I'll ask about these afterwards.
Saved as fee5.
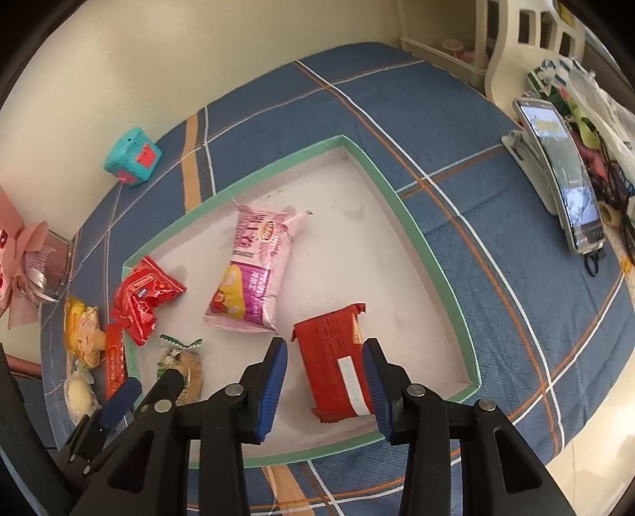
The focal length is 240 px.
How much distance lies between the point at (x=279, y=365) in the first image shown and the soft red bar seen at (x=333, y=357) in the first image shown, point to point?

Estimated: 5.6 centimeters.

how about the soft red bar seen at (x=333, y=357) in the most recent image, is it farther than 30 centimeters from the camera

No.

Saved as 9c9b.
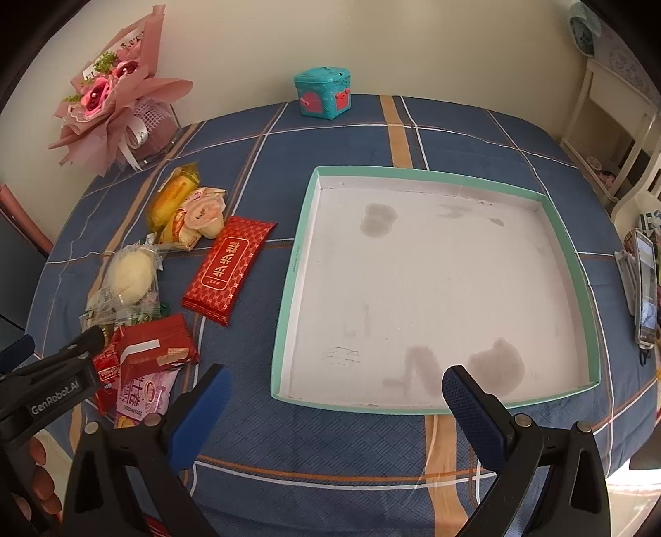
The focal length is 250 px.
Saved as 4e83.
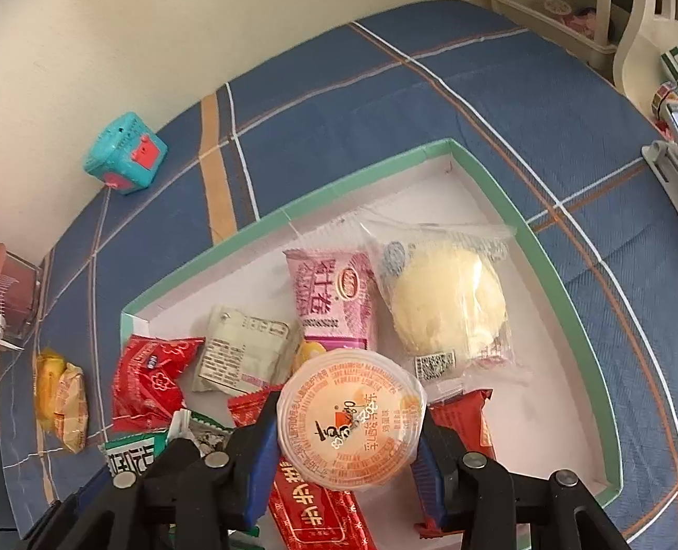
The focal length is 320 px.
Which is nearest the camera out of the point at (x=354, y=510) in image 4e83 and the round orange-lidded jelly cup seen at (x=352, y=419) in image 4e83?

The round orange-lidded jelly cup seen at (x=352, y=419) in image 4e83, I think.

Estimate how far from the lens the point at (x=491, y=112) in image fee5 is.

The camera is 20.3 centimeters from the point at (x=491, y=112) in image fee5.

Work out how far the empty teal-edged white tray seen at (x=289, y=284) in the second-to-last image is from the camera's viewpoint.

Roughly 19.4 centimeters from the viewpoint.

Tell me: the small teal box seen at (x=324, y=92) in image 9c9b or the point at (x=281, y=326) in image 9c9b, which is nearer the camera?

The point at (x=281, y=326) in image 9c9b.

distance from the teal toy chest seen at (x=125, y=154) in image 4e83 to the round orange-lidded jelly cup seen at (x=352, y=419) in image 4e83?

roughly 38.2 centimeters

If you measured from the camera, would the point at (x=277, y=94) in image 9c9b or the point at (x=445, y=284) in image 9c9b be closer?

That's the point at (x=445, y=284) in image 9c9b.

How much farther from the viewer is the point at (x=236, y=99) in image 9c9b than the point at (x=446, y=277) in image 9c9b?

19.3 centimeters more distance.

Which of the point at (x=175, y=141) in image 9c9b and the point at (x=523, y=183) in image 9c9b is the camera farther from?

The point at (x=175, y=141) in image 9c9b is the more distant one.

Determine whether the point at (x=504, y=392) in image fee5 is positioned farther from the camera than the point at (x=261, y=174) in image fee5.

No.

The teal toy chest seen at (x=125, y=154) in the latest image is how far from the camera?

It's roughly 29.9 centimeters from the lens.

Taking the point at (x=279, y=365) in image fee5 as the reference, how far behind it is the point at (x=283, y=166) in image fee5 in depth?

Just about 11.2 centimeters.

